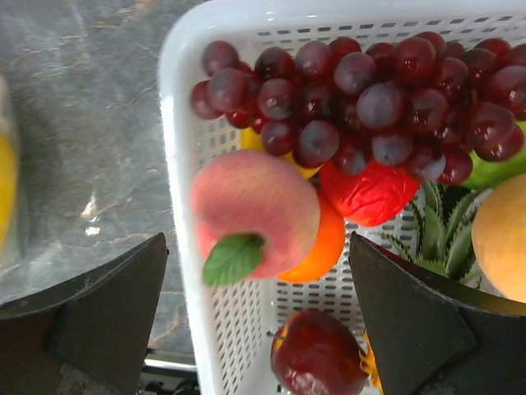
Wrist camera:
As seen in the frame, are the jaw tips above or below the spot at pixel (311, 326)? Above.
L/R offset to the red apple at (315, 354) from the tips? 4.7 centimetres to the right.
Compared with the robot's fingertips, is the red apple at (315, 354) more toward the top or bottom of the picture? Bottom.
